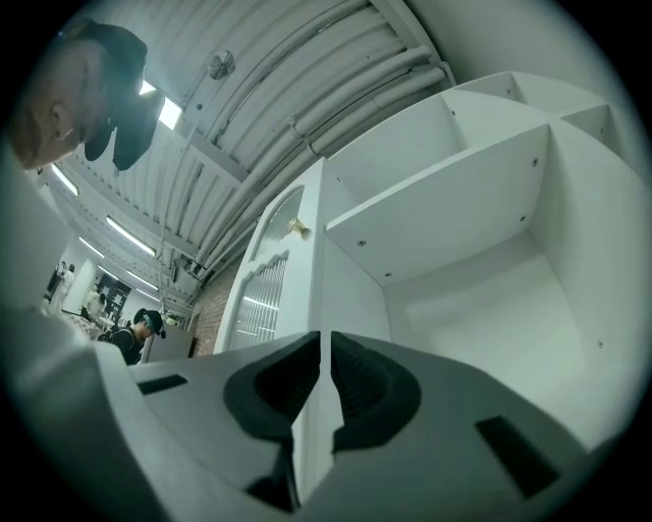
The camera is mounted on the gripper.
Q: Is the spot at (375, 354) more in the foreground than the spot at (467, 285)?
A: yes
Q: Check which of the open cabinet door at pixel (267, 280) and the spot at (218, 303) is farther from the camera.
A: spot at (218, 303)
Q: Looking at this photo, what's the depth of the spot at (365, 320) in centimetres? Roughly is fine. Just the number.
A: 23
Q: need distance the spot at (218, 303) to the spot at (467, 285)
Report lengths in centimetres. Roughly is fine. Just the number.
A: 195
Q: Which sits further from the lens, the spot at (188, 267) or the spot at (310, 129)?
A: spot at (188, 267)
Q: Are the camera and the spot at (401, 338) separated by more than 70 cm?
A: no
